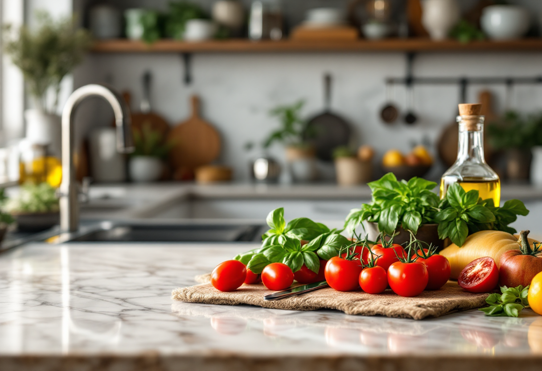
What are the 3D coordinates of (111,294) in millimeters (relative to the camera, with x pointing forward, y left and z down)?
(925, 248, 169)

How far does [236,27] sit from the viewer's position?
11.2 feet

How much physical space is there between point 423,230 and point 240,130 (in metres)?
2.72

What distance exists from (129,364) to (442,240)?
0.57 metres

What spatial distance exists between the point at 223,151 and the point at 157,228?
5.93 ft

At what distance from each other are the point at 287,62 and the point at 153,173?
1.03 meters

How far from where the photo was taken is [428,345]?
641mm

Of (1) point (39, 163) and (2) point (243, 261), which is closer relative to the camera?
(2) point (243, 261)

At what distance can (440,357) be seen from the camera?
607 millimetres

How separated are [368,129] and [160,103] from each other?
127 centimetres

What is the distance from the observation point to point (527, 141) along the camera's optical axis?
10.6 feet

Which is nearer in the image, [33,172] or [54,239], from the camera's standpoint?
[54,239]

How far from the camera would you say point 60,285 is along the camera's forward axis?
99 cm

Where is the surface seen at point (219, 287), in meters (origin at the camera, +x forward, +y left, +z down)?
(0.86, 0.07, 0.15)

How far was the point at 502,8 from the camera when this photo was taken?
10.4 ft

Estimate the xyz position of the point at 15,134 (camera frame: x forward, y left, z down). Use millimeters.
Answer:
(2965, 1273, -254)

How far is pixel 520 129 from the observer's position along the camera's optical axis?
322 centimetres

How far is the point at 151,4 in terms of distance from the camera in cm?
358

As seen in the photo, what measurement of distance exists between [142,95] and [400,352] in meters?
3.22

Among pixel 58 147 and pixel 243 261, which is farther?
pixel 58 147

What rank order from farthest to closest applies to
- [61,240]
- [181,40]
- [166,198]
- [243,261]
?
[181,40], [166,198], [61,240], [243,261]

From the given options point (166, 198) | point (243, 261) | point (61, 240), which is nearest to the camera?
point (243, 261)

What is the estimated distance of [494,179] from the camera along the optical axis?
1.01m
